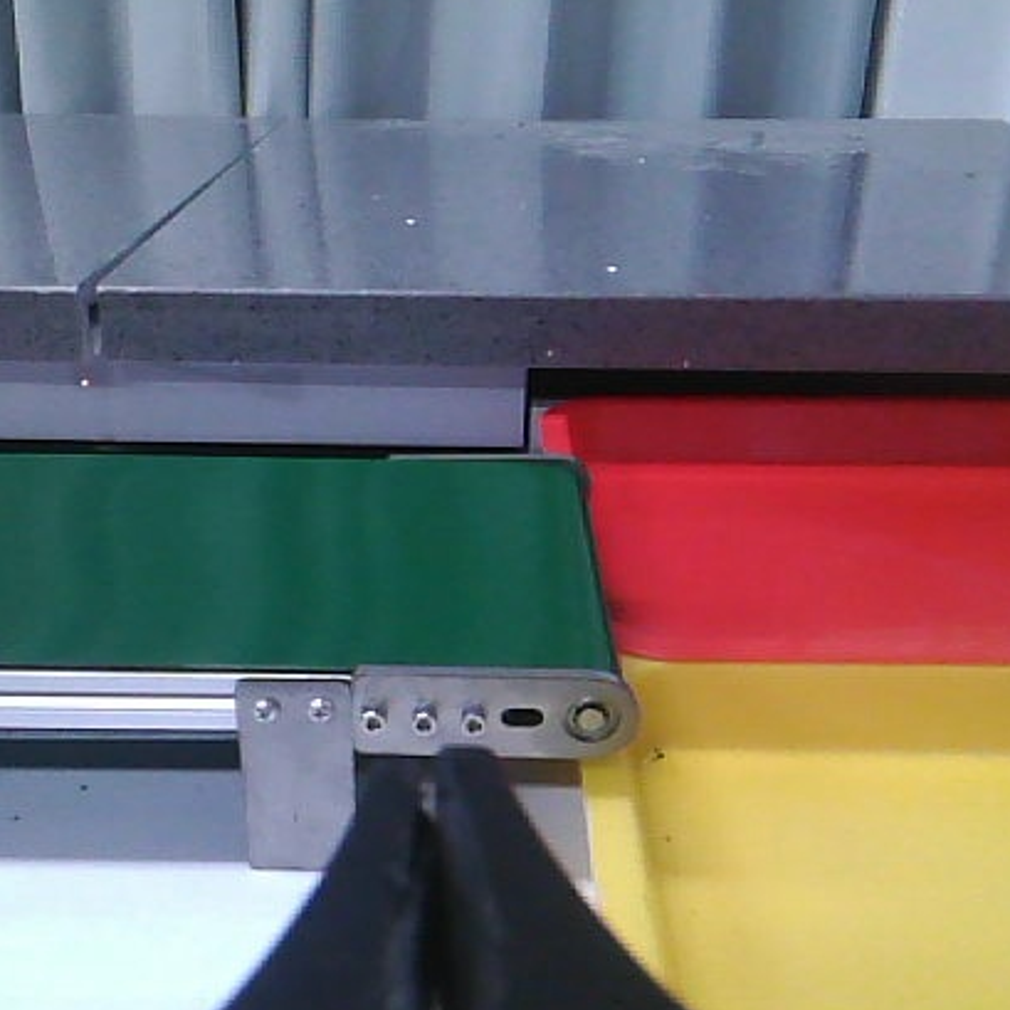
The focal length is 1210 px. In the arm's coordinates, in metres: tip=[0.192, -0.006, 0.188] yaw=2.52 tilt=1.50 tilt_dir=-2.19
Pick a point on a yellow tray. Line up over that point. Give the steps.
Yellow tray: pixel (924, 919)
Going straight down, the gripper lands: below the image
Gap right in the image ~ 0.130 m
Gap up in the image ~ 0.176 m
Image right, in the arm's axes = (cos(yaw), sin(yaw)) = (cos(2.52), sin(2.52)) = (-0.813, 0.582)
Image up, in the arm's axes = (-sin(yaw), cos(yaw)) = (-0.582, -0.813)
Move = gap right * image right + gap up * image up = 0.130 * (-0.813, 0.582) + 0.176 * (-0.582, -0.813) = (-0.208, -0.067) m
Goal = tip + move = (0.192, -0.006) + (-0.208, -0.067) = (-0.016, -0.073) m
Distance to move = sqrt((-0.208)**2 + (-0.067)**2) = 0.219 m
Lined up before moving (within 0.02 m)? 0.219 >= 0.02, so no
